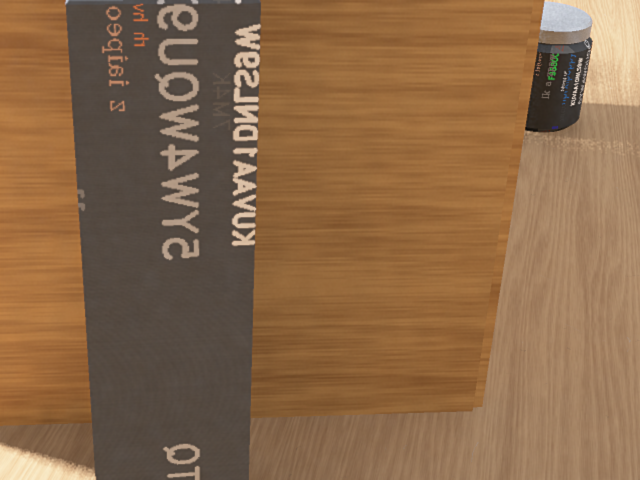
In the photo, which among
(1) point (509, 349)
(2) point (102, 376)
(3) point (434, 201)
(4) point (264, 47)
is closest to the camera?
(2) point (102, 376)

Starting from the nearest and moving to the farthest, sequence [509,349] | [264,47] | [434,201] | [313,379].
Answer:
[264,47] → [434,201] → [313,379] → [509,349]

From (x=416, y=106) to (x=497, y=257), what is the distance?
4.10 inches

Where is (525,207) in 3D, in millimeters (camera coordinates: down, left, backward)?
(-25, -157, -887)

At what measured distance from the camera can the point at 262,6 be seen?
53.2 centimetres

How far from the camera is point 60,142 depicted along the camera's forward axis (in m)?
0.556

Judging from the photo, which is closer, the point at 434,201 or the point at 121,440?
the point at 121,440

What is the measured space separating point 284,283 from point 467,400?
0.136 meters

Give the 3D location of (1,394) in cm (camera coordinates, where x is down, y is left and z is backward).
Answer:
(8.4, 17.2, -62.7)

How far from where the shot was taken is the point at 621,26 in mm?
1255

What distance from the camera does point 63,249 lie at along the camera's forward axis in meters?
0.586

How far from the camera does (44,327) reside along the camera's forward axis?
0.608 m

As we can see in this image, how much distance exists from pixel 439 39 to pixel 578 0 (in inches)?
32.63

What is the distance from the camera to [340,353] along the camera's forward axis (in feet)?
2.093

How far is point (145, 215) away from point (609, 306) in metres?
0.497

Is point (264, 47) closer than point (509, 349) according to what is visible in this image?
Yes

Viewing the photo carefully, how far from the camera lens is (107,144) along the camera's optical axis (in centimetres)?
32.9

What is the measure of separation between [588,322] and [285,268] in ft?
0.810

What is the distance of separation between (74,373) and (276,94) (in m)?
0.193

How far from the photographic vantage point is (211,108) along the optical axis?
1.079 ft

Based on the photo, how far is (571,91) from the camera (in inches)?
38.89

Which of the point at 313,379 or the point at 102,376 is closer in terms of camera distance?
the point at 102,376

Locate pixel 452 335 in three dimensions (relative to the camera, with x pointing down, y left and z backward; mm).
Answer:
(53, -73, -640)
